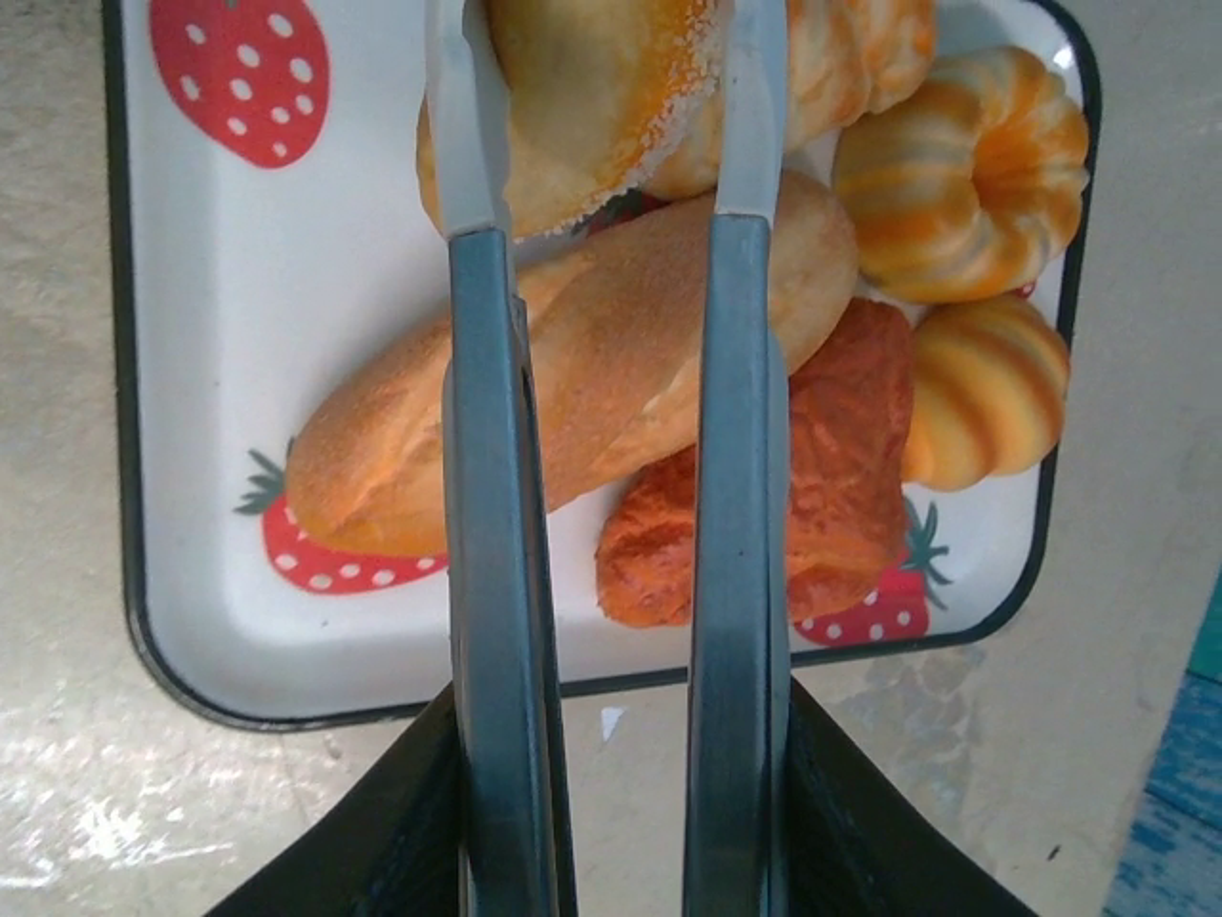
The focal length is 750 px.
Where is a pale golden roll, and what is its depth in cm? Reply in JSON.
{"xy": [961, 182], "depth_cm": 24.8}
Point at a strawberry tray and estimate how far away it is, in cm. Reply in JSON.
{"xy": [277, 247], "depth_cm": 21.6}
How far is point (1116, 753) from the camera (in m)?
0.405
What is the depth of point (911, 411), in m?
0.261
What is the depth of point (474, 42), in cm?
10.3
